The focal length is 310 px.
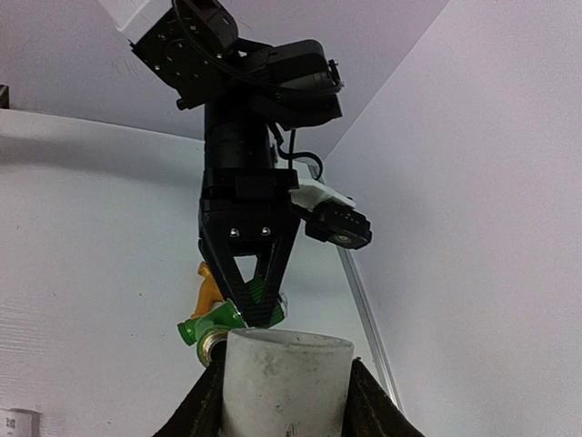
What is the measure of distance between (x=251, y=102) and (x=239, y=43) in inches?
2.22

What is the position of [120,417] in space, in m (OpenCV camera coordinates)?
(-0.186, 0.225, 0.273)

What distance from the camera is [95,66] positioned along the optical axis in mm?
442

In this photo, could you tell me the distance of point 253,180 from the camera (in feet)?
0.670

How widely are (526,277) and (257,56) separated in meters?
0.427

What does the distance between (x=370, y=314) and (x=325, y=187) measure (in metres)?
0.412

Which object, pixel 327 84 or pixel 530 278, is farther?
pixel 530 278

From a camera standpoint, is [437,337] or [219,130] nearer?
[219,130]

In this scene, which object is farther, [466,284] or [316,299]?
[316,299]

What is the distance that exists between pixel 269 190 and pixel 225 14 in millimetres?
161

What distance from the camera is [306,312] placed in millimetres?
492

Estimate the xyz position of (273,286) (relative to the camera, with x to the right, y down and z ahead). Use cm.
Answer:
(-0.7, 4.5, 20.5)

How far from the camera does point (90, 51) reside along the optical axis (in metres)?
0.419

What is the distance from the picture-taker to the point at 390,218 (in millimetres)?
579

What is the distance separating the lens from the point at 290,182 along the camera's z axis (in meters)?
0.211

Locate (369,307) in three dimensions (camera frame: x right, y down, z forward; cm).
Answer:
(16.9, 17.5, 58.9)

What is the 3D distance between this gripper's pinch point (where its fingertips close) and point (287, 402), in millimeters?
31

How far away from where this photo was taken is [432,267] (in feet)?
1.587

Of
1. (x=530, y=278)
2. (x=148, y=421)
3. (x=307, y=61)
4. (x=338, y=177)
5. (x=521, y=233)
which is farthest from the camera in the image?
(x=338, y=177)

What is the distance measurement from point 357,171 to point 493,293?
15.37 inches

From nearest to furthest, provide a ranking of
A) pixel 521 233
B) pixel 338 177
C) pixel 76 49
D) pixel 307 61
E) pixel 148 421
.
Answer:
1. pixel 307 61
2. pixel 148 421
3. pixel 521 233
4. pixel 76 49
5. pixel 338 177

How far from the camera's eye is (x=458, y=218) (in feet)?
1.480

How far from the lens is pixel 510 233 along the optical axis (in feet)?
1.212

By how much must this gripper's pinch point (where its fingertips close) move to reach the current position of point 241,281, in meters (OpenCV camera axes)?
(-0.030, -0.010, 0.106)

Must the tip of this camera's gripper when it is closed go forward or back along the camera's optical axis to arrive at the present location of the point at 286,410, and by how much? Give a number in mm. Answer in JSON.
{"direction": "back", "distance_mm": 30}

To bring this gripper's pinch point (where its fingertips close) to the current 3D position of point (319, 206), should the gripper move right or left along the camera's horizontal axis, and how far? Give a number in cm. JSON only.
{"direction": "right", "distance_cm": 2.7}

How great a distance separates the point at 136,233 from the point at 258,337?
0.413m
